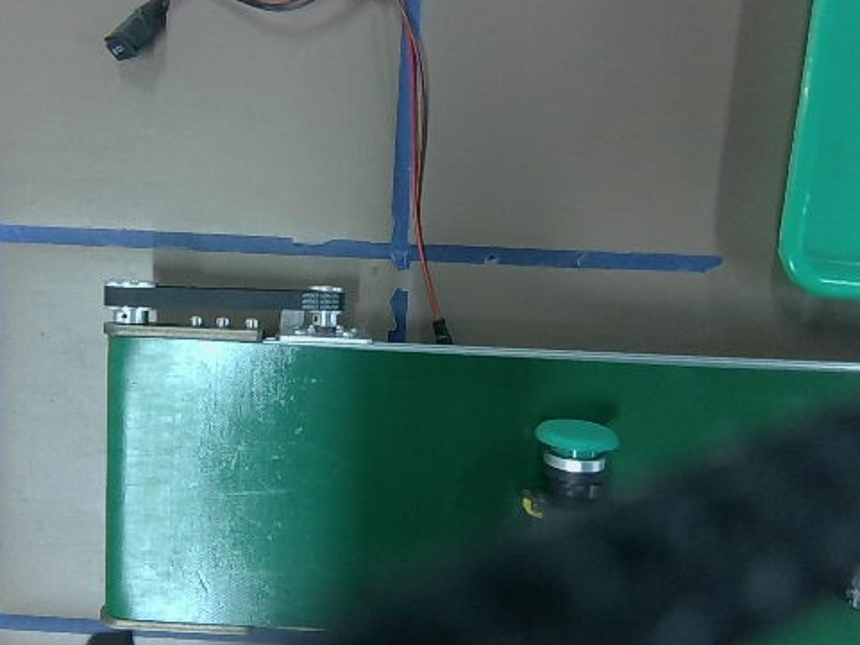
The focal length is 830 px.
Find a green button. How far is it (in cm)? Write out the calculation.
Pixel: (576, 438)
Edges: (536, 435), (618, 442)
Size in the image = √((618 − 536)² + (442 − 435)²) = 82 px
Real size ≈ 3.9 cm
Distance from the camera = focal length × real size / size in the image = 830 × 3.9 / 82 = 39.5 cm
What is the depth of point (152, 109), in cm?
47.1
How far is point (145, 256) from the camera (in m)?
0.482
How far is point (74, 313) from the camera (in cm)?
48.7
